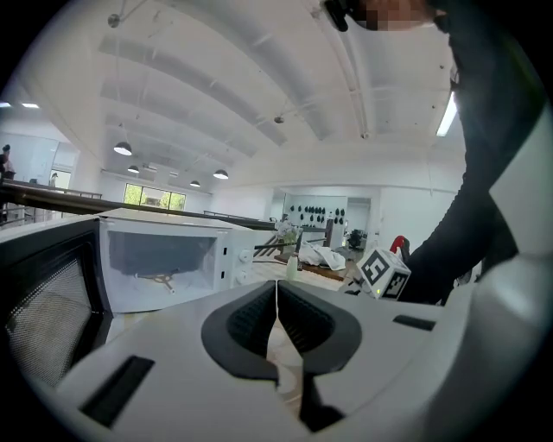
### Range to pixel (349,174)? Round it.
10 feet

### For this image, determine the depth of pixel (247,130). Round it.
11 feet

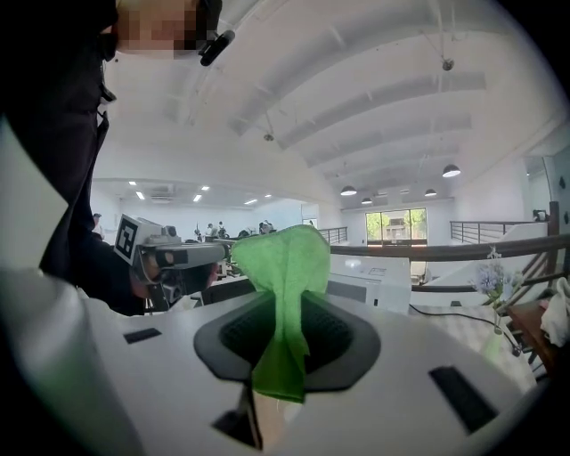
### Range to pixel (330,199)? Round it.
17 feet

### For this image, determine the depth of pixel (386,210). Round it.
17 feet

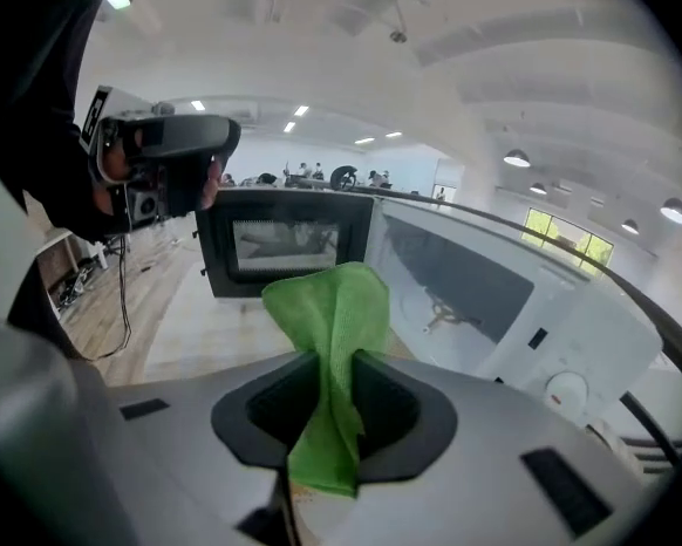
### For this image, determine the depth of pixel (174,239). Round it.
8 feet

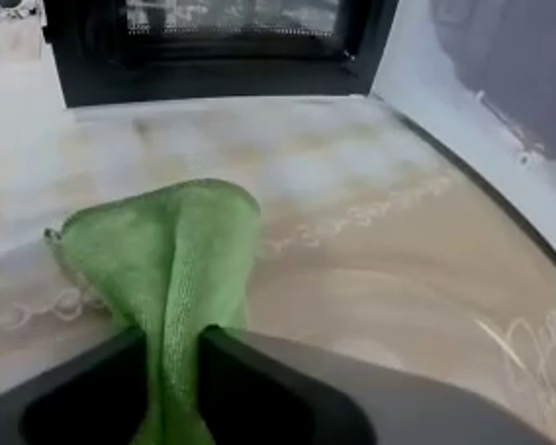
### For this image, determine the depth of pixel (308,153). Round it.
1 foot

